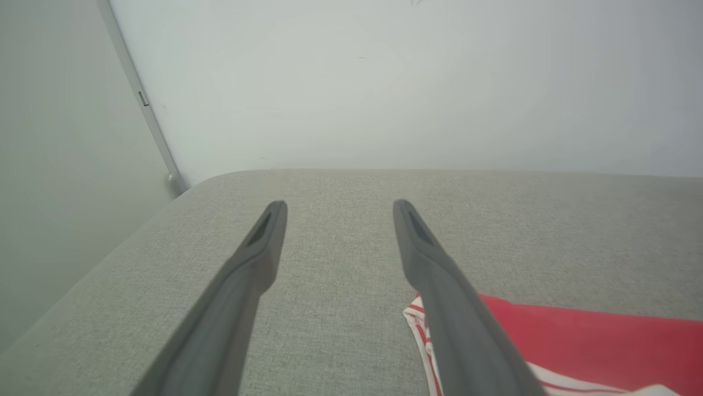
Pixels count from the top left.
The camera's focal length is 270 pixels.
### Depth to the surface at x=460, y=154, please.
624 mm

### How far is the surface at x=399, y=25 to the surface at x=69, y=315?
637 mm

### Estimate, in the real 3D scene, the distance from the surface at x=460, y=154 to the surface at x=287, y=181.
405 mm

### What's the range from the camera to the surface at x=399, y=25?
520 mm

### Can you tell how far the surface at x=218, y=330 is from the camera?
60 mm

